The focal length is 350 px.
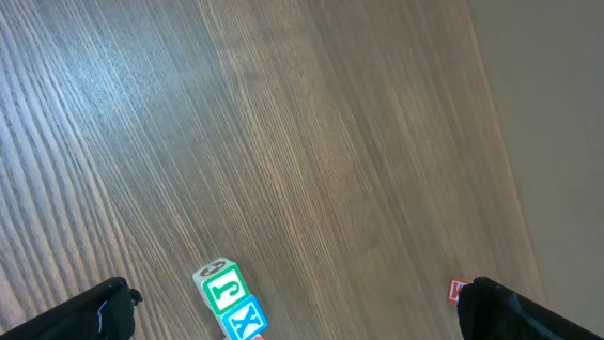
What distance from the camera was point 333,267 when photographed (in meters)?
0.344

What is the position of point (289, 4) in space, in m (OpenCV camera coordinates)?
(-0.012, -0.159, 0.335)

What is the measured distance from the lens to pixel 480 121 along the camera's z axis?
480 millimetres

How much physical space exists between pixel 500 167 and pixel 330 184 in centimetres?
30.0

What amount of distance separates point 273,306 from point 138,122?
19.2 centimetres

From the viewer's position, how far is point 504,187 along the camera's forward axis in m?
0.501

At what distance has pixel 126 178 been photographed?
0.256 meters

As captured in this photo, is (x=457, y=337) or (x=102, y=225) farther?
(x=457, y=337)

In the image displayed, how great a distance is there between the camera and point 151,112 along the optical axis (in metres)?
0.267

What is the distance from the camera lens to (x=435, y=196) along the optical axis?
426mm

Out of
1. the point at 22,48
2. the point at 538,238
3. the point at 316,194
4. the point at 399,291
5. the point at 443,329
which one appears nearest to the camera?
the point at 22,48

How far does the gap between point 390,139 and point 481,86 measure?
0.646 feet

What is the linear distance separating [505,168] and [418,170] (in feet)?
0.602

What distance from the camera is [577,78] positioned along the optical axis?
1.348 ft

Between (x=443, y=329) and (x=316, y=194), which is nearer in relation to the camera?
(x=316, y=194)

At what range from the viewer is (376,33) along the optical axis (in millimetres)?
392

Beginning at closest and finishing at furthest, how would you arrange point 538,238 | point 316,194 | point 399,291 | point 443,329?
1. point 316,194
2. point 399,291
3. point 443,329
4. point 538,238

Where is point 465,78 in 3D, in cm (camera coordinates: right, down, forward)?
(22.2, -12.4, 46.9)

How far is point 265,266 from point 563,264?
46.7cm

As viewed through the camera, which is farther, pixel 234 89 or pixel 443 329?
pixel 443 329

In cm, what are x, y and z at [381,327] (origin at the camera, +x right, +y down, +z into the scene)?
(8.5, 17.0, 37.0)

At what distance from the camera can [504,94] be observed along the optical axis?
0.487 m

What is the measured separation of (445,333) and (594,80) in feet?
1.134
